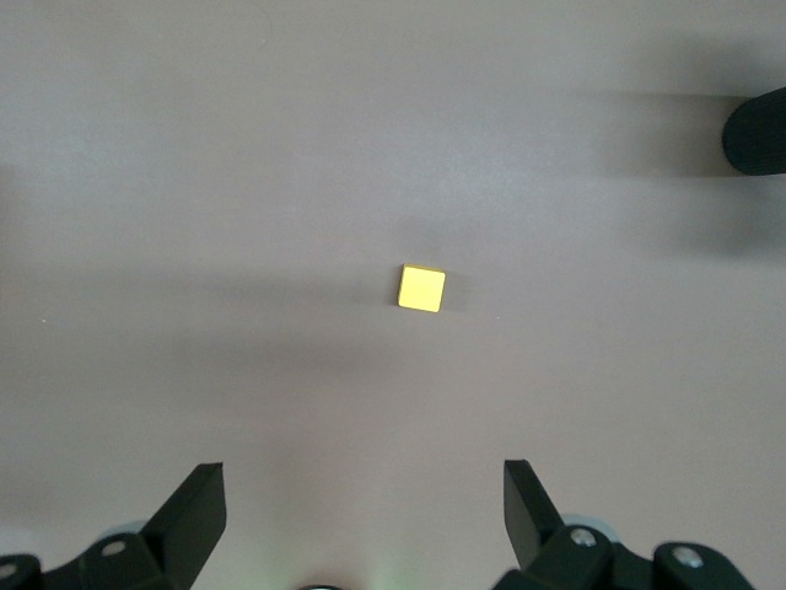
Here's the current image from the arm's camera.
open gripper how much for the yellow block near [421, 283]? (in cm) A rough figure will do.
Answer:
About 5cm
What's the camera's distance to the yellow block near [421, 283]? (in cm) A rough figure will do.
Answer:
About 58cm
